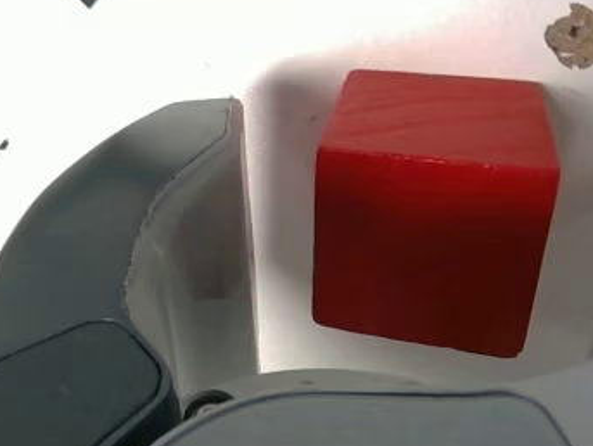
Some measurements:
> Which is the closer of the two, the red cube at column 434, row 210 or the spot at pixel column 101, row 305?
the spot at pixel column 101, row 305
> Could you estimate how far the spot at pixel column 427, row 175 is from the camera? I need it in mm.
115 mm
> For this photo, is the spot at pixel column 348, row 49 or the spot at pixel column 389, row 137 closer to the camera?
the spot at pixel column 389, row 137
